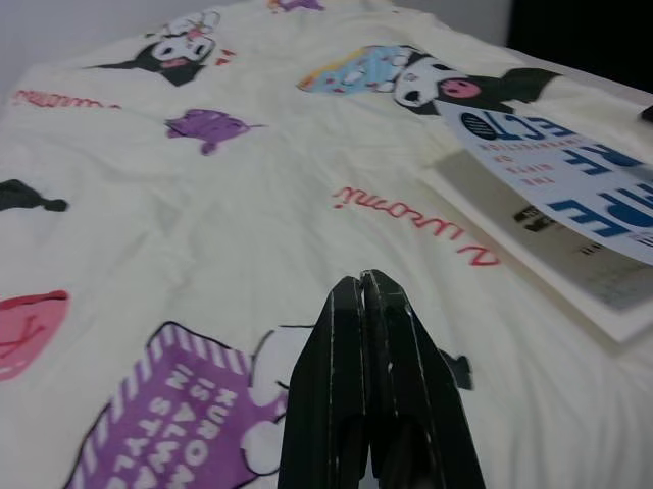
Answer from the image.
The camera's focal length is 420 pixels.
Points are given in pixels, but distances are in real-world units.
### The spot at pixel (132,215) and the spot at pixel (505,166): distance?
I get 29.9 centimetres.

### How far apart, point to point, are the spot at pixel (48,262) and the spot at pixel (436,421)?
About 33.9 centimetres, straight-line.

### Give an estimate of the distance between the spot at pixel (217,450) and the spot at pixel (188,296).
Around 10.6 centimetres, point to point.

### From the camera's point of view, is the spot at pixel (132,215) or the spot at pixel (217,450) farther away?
The spot at pixel (132,215), by depth.

